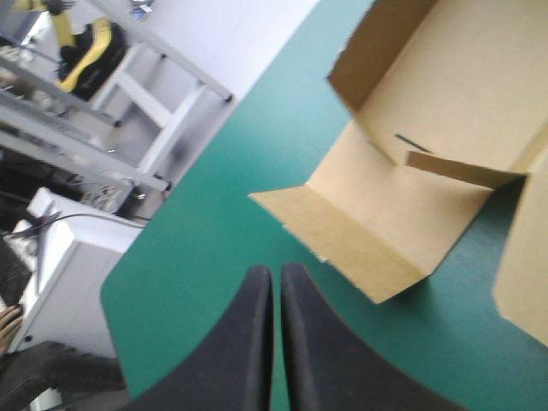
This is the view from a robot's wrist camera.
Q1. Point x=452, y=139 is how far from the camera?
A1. About 45.9 centimeters.

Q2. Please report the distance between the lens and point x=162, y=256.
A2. Depth: 73.5 centimeters.

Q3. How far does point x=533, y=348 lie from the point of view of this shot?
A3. It's about 35.4 centimeters away.

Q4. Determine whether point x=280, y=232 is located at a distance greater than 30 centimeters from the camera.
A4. Yep.

